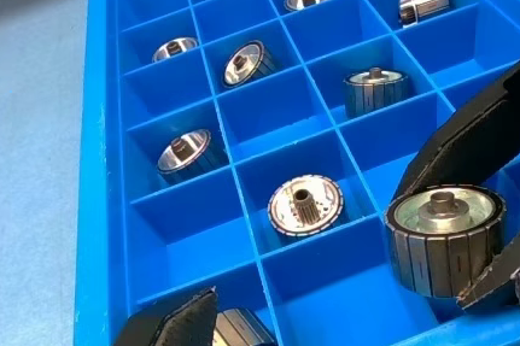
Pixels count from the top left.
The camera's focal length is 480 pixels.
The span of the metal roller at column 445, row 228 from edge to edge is 34 millimeters.
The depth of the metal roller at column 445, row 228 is 143 millimeters.
